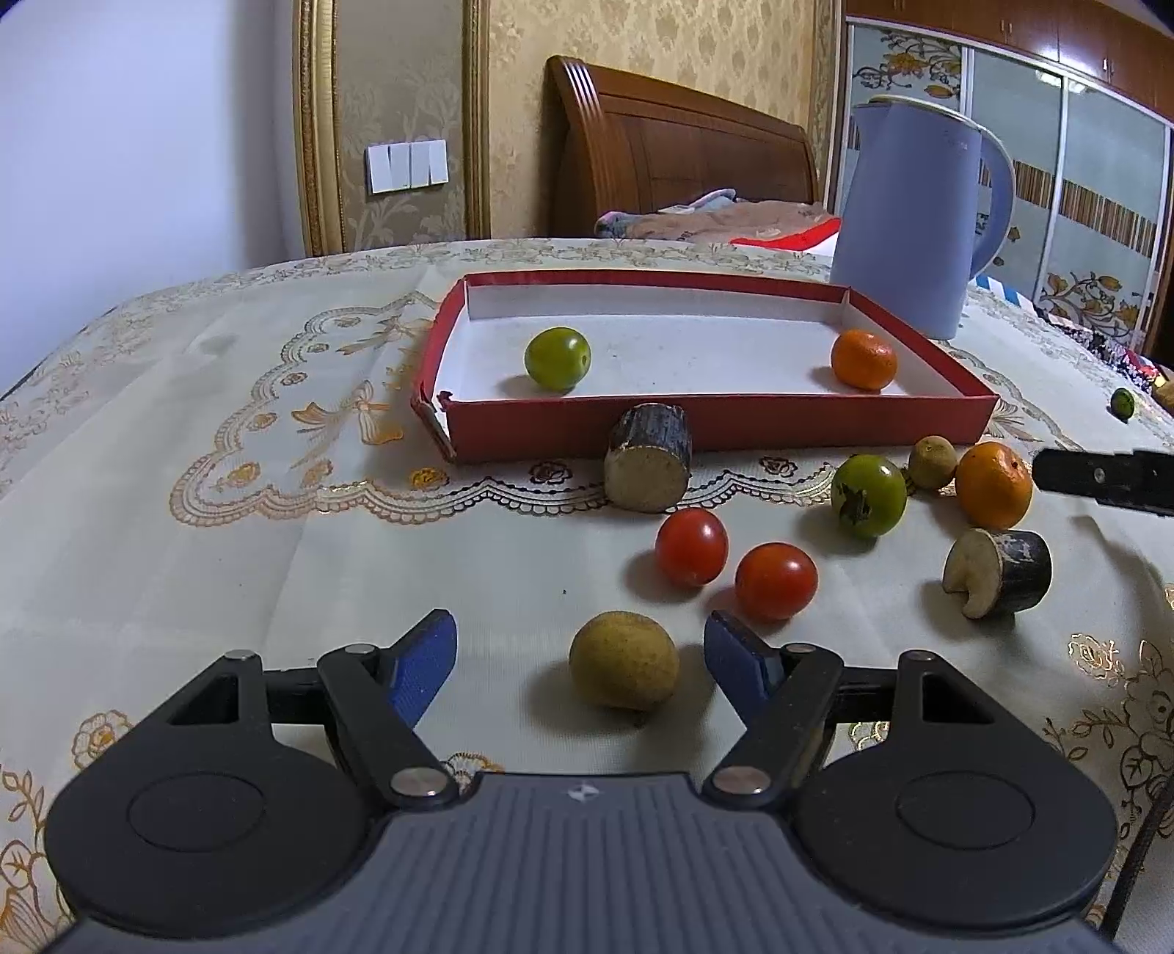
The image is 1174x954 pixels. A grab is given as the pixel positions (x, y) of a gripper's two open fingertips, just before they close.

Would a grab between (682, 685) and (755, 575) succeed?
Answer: No

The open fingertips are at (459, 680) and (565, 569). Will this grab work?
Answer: No

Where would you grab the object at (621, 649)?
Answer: [[540, 656], [707, 693]]

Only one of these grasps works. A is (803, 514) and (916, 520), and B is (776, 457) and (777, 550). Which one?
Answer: A

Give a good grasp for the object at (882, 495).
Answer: [[803, 488], [918, 539]]

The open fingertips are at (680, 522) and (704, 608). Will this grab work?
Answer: Yes

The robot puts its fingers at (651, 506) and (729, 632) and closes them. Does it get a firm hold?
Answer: No

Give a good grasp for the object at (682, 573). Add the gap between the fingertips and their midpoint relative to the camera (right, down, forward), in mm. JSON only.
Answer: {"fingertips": [[618, 568], [751, 548]], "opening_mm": 51, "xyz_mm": [37, 25, 191]}

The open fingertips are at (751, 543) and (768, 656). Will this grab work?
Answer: Yes

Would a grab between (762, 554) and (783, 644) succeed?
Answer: Yes

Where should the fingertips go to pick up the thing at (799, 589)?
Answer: [[760, 536], [790, 670]]

